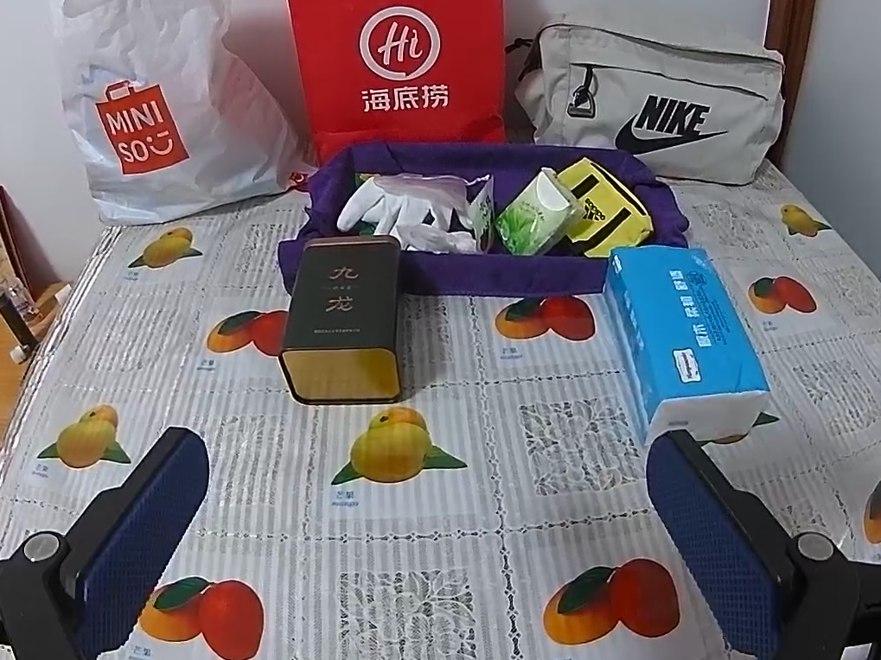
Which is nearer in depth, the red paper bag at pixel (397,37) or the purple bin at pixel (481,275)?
The purple bin
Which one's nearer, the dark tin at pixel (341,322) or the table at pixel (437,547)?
The table
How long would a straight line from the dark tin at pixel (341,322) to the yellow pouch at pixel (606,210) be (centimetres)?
26.9 centimeters
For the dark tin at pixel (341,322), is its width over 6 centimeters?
Yep
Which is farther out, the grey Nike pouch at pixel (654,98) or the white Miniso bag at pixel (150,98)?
The grey Nike pouch
